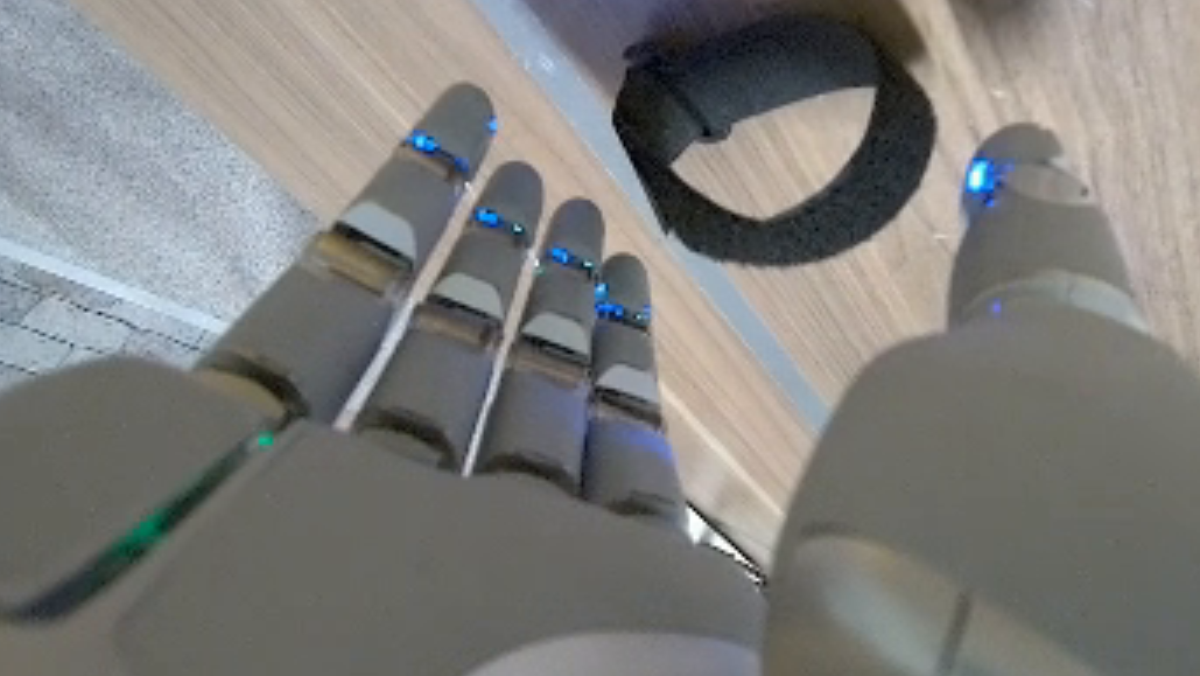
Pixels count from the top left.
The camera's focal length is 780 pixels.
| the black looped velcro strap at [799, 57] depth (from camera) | 17.4 centimeters |
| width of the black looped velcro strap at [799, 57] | 6.3 centimeters |
